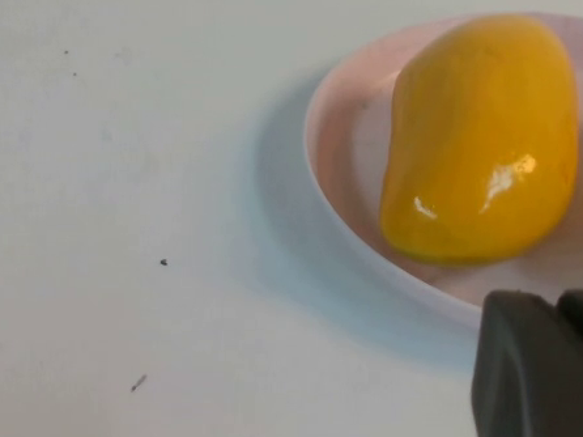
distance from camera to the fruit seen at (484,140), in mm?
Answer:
248 mm
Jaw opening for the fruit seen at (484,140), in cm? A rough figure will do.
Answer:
6 cm
